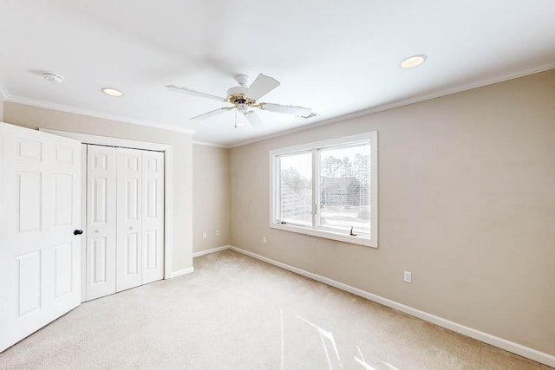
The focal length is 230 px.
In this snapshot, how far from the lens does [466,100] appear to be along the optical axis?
7.63 feet

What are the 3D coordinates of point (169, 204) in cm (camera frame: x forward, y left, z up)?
(373, 172, -30)

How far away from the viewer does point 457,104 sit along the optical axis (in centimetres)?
238

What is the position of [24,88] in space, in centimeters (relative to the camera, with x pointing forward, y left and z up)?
(236, 255, 97)

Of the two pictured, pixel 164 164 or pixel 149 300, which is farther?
pixel 164 164

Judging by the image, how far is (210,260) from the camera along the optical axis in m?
4.62

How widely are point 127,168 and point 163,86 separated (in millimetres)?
1609

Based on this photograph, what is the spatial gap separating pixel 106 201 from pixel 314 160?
9.95 feet

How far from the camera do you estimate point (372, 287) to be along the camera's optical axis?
9.93ft

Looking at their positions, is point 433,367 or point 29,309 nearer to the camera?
point 433,367

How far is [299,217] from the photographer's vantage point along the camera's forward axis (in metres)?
4.13

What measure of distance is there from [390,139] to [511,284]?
1.79 m

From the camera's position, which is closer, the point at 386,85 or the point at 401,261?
the point at 386,85

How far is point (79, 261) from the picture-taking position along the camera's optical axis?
287cm

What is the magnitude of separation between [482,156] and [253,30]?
2351mm

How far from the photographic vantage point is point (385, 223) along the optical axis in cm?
290

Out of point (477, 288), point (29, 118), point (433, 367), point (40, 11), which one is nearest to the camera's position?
point (40, 11)

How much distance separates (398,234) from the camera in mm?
2799

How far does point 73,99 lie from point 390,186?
3.82 meters

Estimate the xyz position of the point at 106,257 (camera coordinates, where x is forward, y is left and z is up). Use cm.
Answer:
(314, 230, -98)

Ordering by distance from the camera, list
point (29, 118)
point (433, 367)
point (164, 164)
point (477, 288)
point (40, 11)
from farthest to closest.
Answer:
point (164, 164) > point (29, 118) > point (477, 288) > point (433, 367) > point (40, 11)

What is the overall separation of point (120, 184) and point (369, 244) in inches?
137

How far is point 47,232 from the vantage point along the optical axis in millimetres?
2496
